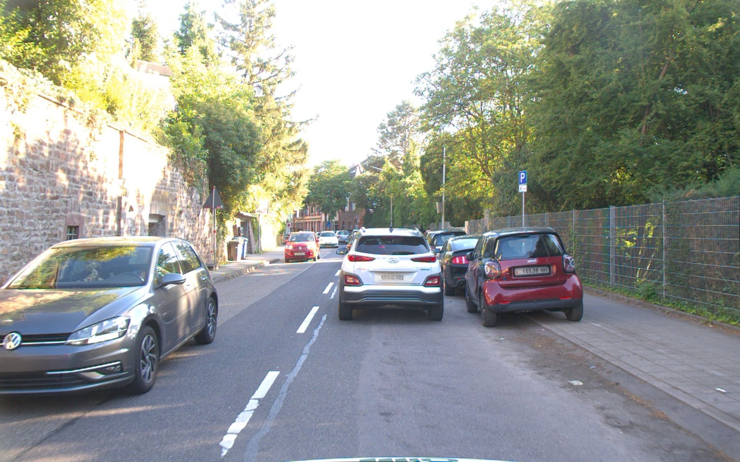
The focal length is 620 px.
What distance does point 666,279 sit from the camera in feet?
37.7

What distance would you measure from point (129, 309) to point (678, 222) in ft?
30.6

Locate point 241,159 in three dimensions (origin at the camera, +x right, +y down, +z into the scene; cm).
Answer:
(-560, -267, 2580)

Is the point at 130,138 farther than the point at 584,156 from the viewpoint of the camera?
No

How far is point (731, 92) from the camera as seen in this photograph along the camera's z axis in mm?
13427

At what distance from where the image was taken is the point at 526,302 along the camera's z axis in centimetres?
1004

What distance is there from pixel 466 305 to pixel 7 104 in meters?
9.22

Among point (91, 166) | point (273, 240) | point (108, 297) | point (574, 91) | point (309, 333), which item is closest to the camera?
point (108, 297)

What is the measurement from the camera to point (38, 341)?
5.18m

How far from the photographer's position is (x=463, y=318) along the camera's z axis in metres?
11.2

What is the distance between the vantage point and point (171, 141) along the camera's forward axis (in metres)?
20.8

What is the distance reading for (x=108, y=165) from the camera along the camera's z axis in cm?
1453

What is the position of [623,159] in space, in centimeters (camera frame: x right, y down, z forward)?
(595, -156, 1494)

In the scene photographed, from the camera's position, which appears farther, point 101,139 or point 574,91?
point 574,91

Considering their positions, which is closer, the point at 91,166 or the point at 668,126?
the point at 91,166

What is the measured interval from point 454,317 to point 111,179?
890 cm

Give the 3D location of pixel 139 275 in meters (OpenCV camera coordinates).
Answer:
(-2.76, 0.53, 7.28)

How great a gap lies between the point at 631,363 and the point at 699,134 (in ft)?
28.3

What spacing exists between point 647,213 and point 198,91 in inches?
766

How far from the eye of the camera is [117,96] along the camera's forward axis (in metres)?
16.3

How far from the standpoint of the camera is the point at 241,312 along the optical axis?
11668 mm

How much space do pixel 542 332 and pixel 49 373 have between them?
680cm

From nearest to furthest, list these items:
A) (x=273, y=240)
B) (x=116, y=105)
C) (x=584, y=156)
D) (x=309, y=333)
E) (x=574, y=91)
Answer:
1. (x=309, y=333)
2. (x=574, y=91)
3. (x=116, y=105)
4. (x=584, y=156)
5. (x=273, y=240)
